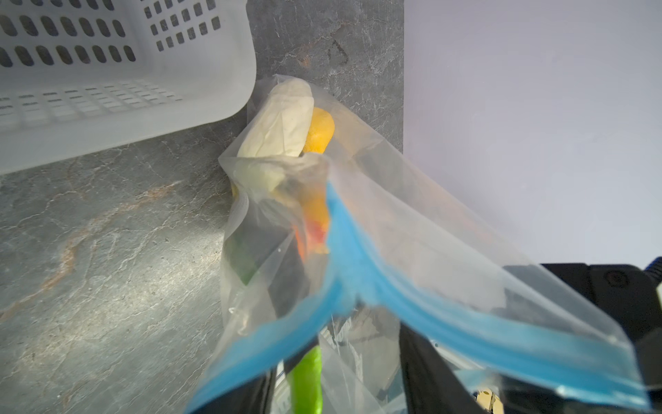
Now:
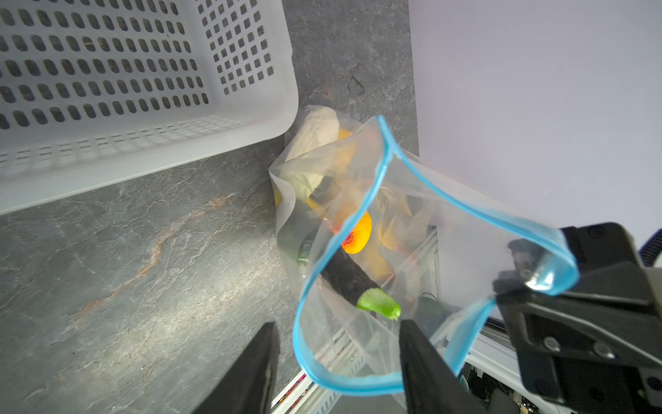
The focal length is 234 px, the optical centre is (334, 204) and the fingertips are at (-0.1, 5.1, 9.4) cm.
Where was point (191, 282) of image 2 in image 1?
[124, 290]
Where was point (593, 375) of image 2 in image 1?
out of view
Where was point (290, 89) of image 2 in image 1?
[244, 53]
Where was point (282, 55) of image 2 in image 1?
[231, 3]
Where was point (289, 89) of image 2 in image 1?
[243, 53]
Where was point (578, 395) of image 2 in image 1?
out of view
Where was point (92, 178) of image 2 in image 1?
out of view
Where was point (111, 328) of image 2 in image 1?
[6, 357]
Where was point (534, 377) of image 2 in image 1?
out of view
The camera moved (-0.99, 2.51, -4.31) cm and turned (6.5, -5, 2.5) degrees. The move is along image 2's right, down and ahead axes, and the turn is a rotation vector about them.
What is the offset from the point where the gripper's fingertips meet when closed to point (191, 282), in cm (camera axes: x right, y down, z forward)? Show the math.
Match in image 1: (124, 290)
Lens distortion: small
With the camera's turn undone = (124, 290) rotated by (-6.5, 5, -2.5) degrees = (153, 323)
Parallax in y = 323 - 282 = 41 px
Pixels from centre = 323 - 204 = 119 px
Depth = (focal length * move down - pixels from centre * move ahead) / parallax = (234 * 2.51 - 119 * (-4.31)) / 41 = (587.34 - (-512.89)) / 41 = 1100.23 / 41 = 26.8 cm
Right of the camera: about -16.5 cm
Down from the camera: about 8.4 cm
From the fingertips = (right, down, depth) - fingertips = (-16.5, 8.4, 26.8) - (-0.1, 5.1, 9.4) = (-16.4, 3.3, 17.4) cm
Is that point where the fingertips would close? no
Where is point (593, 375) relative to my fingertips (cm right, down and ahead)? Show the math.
Match in image 1: out of view, so can't triangulate
Estimated depth: about 13.4 cm
Right of the camera: about 14.9 cm
Down from the camera: about 9.2 cm
From the fingertips = (right, down, depth) - fingertips = (14.9, 9.2, 13.4) - (-0.1, 5.1, 9.4) = (15.0, 4.1, 4.0) cm
Is that point where the fingertips would close? no
